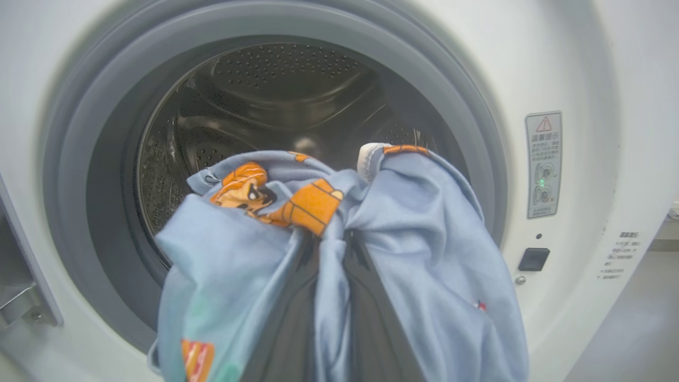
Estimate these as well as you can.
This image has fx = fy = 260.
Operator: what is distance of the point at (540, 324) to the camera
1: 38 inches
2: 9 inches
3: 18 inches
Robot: 2
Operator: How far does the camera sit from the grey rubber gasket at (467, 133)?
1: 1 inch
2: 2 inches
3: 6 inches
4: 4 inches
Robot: 3
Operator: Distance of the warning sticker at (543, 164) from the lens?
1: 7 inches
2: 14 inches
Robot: 1
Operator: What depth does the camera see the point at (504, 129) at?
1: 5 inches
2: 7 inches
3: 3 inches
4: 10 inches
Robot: 2
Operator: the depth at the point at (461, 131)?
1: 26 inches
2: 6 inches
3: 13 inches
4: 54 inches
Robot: 2
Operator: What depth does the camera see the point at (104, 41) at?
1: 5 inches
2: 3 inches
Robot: 1
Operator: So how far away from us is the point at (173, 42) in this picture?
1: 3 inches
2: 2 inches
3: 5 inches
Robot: 3
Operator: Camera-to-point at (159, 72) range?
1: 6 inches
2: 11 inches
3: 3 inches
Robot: 1
